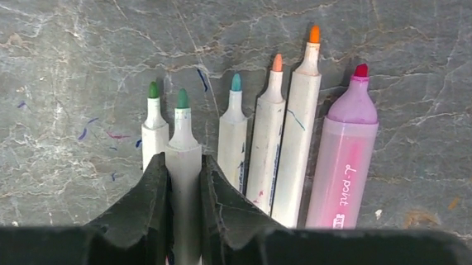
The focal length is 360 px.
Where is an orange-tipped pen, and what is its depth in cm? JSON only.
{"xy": [278, 58], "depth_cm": 15.9}
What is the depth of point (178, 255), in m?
0.120
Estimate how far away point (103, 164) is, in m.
0.177
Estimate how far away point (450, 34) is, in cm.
15.6
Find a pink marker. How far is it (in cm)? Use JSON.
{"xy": [350, 124], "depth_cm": 15.7}
